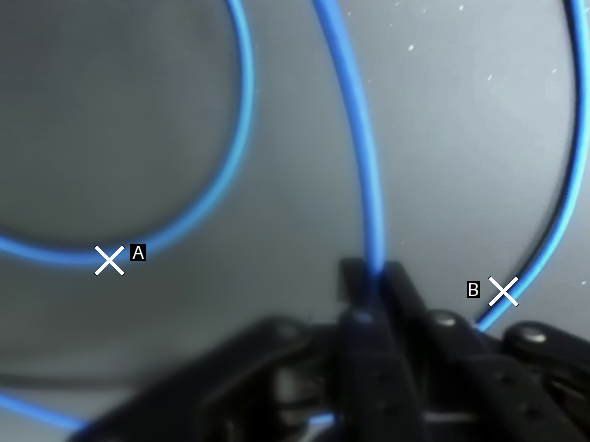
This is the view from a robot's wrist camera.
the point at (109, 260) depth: 29.4 centimetres.
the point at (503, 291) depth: 32.4 centimetres.
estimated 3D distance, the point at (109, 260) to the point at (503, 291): 22.8 centimetres.
